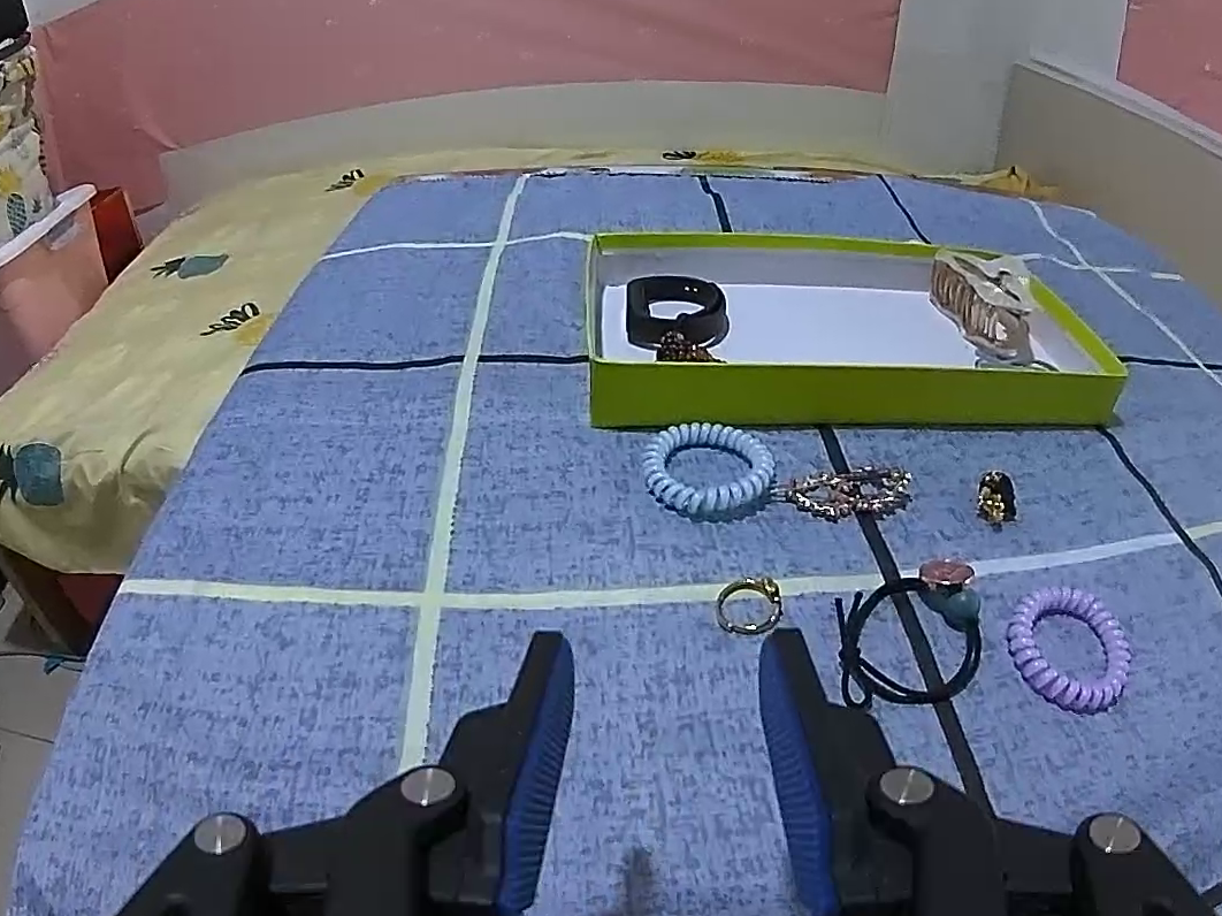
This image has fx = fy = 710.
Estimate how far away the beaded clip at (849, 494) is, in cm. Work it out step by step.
Real span ~ 5.2 cm
Opposite edges: (783, 500), (911, 490)
Span in the image = sqrt((911 - 783)**2 + (500 - 490)**2) = 128 px
Depth = focal length * real span / span in the image = 710 * 5.2 / 128 = 28.8 cm
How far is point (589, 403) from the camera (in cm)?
32.0
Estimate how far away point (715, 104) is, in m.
1.395
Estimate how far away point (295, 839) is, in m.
0.069
